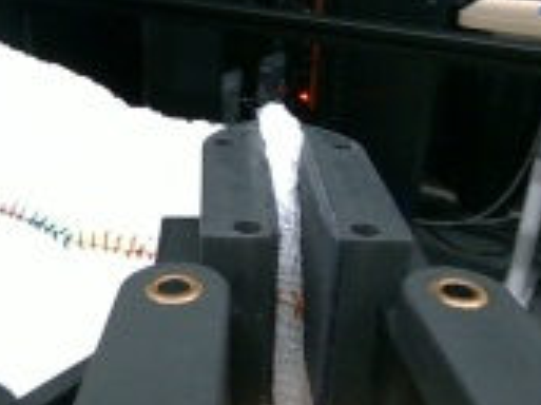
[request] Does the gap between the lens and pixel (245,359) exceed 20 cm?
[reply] no
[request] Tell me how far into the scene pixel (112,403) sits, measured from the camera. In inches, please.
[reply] 2.2 in
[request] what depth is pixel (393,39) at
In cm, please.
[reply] 98.4 cm
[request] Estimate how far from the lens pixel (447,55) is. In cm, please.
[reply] 95.7 cm
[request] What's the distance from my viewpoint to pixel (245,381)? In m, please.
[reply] 0.080 m
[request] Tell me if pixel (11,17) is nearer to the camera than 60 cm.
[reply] no
